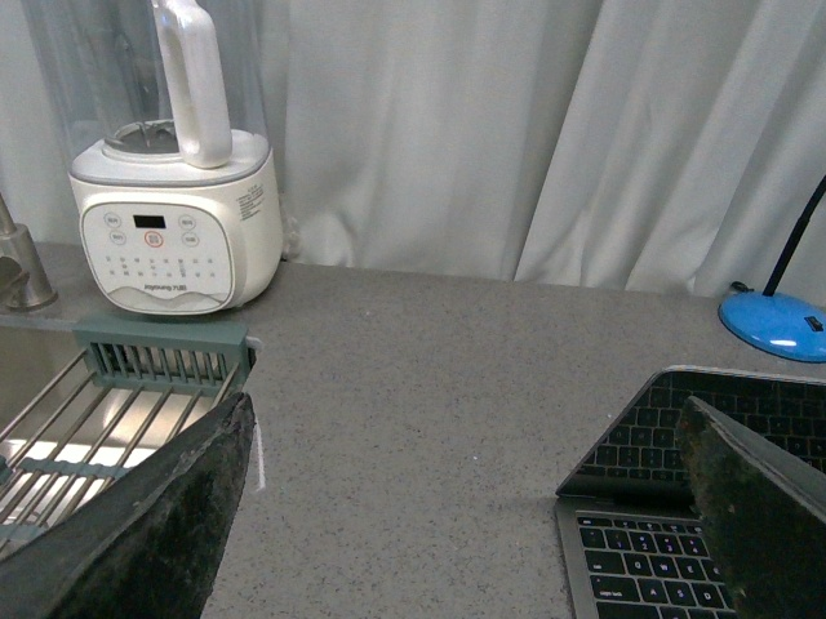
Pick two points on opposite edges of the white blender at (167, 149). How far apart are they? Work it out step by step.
Real size ≈ 20.9 cm
Edge pixels: (68, 163), (265, 136)
Size in the image = √((265 - 68)² + (163 - 136)²) = 199 px
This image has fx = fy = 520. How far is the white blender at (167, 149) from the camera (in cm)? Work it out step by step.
Distance from the camera = focal length · real size / size in the image = 520 · 20.9 / 199 = 54.6 cm
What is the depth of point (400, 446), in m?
0.464
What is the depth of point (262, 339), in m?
0.584
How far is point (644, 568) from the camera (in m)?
0.372
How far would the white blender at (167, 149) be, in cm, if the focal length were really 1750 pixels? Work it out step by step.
Distance from the camera = focal length · real size / size in the image = 1750 · 20.9 / 199 = 183.8 cm
